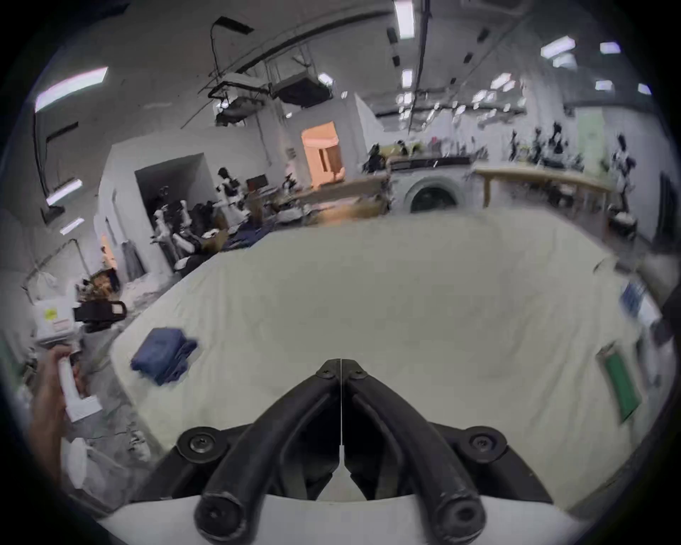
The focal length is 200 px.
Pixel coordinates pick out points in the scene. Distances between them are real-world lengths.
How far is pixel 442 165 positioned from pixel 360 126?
539.3 centimetres

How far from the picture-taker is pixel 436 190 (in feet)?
3.996

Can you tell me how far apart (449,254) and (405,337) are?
12.95 inches

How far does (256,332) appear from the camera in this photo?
428 mm

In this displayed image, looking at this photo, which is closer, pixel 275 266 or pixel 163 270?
pixel 275 266

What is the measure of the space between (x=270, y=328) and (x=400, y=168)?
125.2 cm

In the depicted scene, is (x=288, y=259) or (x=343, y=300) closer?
(x=343, y=300)

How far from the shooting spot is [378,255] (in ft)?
2.067

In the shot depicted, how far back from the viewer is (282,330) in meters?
0.418

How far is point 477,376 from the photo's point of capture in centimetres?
22.8

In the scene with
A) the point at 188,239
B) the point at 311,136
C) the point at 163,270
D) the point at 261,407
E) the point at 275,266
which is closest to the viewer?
the point at 261,407

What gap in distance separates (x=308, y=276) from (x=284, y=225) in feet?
12.664

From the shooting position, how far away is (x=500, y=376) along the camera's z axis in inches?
8.34

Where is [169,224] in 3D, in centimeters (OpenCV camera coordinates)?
(-254.5, -71.2, 222.8)

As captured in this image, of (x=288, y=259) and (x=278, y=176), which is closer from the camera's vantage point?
(x=288, y=259)

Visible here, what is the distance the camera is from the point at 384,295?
0.452 meters

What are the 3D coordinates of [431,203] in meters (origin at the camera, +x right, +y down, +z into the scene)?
(0.644, -0.492, 1.282)

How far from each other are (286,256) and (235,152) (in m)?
5.679

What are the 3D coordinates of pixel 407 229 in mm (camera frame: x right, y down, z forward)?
(273, -177, 778)

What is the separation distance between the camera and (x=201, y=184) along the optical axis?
4.117 metres

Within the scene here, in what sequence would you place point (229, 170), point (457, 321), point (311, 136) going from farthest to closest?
point (311, 136) → point (229, 170) → point (457, 321)

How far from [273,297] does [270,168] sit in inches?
249.44

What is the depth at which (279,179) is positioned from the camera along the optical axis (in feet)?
18.684
